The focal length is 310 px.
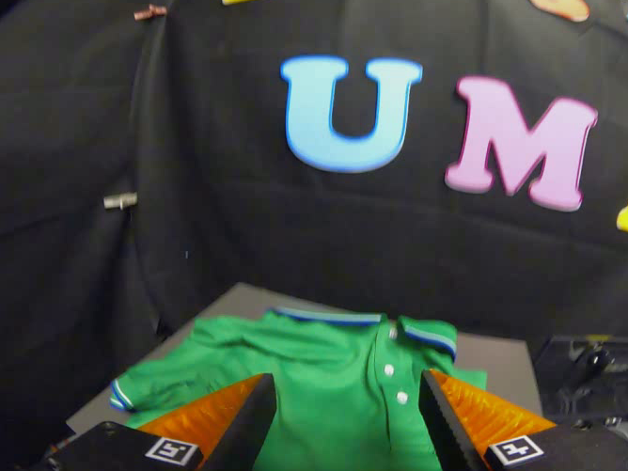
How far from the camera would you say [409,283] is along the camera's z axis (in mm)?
749

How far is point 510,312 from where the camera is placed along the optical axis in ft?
2.26

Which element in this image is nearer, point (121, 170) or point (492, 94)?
point (492, 94)

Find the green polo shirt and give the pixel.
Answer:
[345, 385]

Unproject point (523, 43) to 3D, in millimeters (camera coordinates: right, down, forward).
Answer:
(446, -516, 436)

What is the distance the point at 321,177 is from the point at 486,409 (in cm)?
66.0

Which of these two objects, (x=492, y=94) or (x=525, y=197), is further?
(x=525, y=197)

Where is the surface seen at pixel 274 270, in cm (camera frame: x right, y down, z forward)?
(-10.8, 10.8, 83.4)

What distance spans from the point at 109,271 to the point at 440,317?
3.167 feet

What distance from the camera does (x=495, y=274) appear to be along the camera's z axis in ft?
2.20

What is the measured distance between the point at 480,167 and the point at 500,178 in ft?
0.18

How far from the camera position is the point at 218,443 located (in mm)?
77

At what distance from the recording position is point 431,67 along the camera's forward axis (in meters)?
0.54

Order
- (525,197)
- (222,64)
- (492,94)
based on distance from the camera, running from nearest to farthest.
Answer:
(492,94) → (525,197) → (222,64)

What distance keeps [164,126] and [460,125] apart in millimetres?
762

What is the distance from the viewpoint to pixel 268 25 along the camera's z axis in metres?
0.58

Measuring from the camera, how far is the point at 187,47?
650 mm

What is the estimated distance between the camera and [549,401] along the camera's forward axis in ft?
0.97
